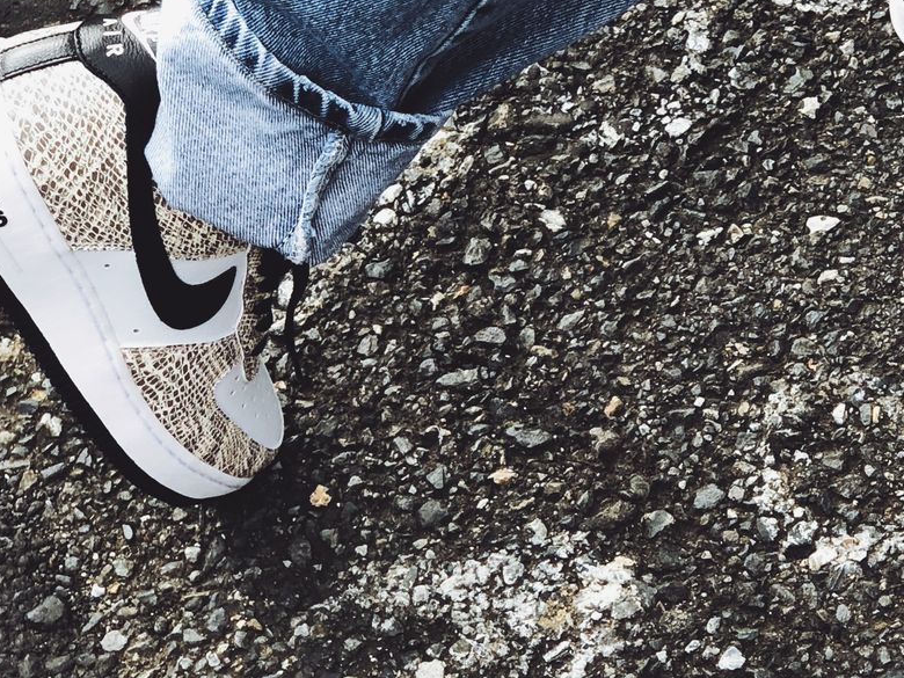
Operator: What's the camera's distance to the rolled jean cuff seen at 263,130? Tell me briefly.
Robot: Close to 107.4 cm.
